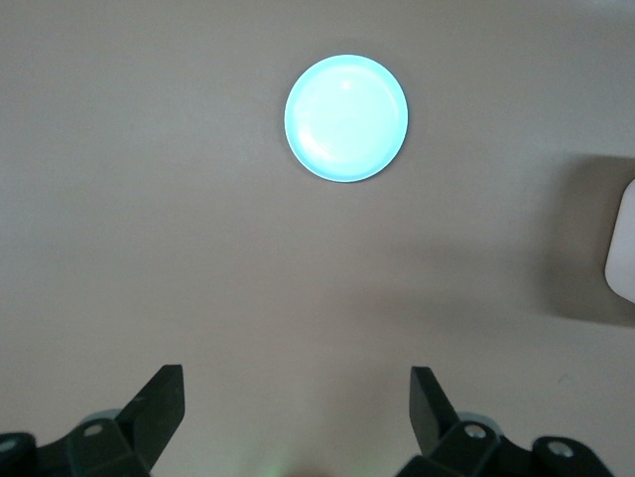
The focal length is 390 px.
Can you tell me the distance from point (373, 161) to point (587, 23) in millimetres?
359

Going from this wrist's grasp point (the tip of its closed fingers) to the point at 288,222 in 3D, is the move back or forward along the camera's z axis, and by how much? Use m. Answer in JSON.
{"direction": "forward", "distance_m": 0.461}

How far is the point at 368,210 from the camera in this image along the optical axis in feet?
2.009

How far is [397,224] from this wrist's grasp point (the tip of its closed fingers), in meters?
0.476

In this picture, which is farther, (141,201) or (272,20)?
(141,201)

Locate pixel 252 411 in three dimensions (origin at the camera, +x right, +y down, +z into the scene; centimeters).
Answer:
(-12.2, 30.1, 68.3)

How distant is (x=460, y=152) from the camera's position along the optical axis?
58.8cm

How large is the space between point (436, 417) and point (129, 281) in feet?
2.159

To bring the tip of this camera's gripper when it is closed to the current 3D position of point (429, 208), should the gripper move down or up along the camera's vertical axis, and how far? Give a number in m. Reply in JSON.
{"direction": "up", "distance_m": 0.117}

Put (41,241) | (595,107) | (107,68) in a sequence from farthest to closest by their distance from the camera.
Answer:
(41,241) > (107,68) > (595,107)

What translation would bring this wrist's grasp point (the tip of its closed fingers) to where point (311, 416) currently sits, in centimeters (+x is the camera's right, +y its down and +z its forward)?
(-0.7, 24.4, 51.1)

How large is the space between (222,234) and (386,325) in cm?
31.1

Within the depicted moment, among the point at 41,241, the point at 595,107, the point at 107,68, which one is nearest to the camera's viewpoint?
the point at 595,107

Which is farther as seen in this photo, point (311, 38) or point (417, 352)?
point (417, 352)

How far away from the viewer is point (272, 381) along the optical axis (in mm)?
671

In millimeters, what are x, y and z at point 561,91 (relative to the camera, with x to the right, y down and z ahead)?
(356, -223, 564)

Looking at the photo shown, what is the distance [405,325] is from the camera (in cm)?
63.7

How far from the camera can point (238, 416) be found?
0.686 meters

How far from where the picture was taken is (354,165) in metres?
0.597

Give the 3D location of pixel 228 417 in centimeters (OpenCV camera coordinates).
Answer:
(-16.5, 31.5, 68.8)

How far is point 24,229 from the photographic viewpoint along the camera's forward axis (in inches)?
26.10

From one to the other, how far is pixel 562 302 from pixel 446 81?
1.286ft

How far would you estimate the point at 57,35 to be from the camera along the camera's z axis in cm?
60.8

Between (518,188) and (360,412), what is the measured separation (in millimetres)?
453

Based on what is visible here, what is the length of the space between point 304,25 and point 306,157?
0.648ft

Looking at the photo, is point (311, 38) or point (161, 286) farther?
point (161, 286)

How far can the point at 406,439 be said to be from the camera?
26.31 inches
